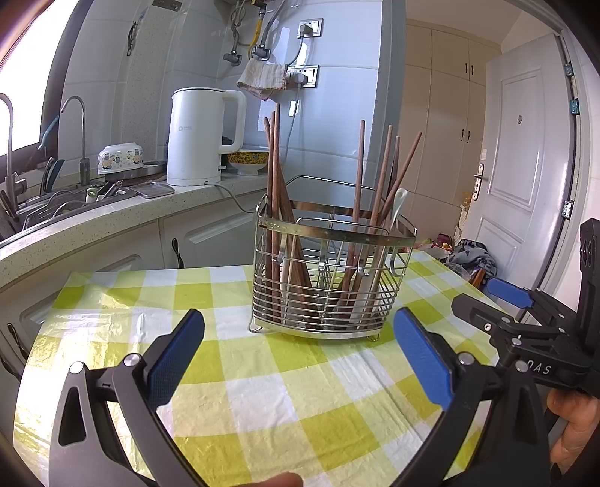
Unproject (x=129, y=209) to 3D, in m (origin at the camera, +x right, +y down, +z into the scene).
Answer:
(-0.311, -0.069, 0.340)

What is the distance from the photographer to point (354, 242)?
19.1 cm

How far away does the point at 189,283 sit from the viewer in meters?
0.323

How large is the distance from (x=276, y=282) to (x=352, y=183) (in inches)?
21.61

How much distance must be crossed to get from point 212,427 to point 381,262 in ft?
0.720

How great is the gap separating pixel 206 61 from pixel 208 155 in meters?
0.599

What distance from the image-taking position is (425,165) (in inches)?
79.41

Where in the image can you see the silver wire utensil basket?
(330, 277)

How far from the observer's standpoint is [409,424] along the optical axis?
0.158m

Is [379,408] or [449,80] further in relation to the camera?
[449,80]

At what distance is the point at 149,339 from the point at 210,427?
0.131 metres

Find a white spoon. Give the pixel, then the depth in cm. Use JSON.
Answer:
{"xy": [397, 202], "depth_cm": 25.9}

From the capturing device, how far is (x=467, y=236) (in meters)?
1.467

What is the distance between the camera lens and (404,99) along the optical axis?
185.5 centimetres

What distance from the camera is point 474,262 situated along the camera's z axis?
1090mm

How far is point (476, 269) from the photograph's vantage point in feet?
3.512

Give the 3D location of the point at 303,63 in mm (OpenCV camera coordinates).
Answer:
(16, -617, 599)

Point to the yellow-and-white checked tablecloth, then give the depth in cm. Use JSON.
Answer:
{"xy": [262, 393], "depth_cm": 18.8}

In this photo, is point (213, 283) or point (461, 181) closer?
point (213, 283)

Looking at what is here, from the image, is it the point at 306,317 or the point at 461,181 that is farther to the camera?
the point at 461,181
